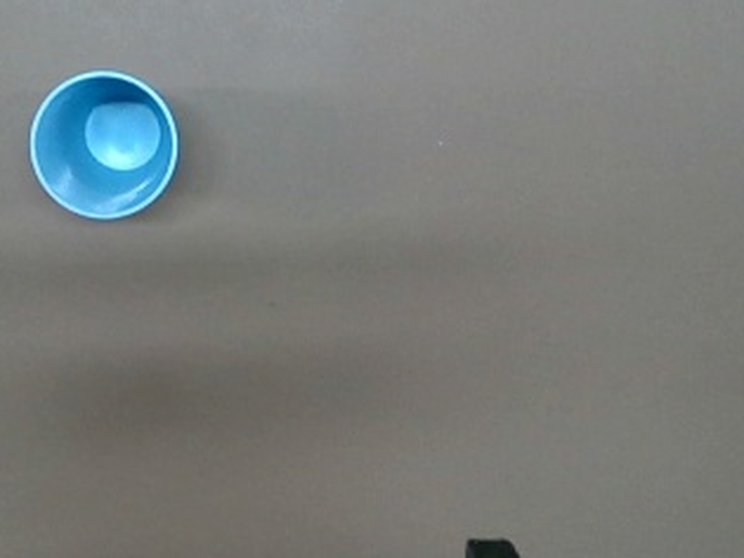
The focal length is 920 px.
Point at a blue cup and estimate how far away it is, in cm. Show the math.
Location: (102, 131)
Endpoints: (103, 72), (103, 218)
Apparent size = 218 − 72 = 146 px
Real size ≈ 9.0 cm
Distance from the camera = focal length × real size ÷ apparent size = 920 × 9.0 ÷ 146 = 56.7 cm
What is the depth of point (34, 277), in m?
0.604
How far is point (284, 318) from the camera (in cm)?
61.7
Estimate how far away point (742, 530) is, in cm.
66.6
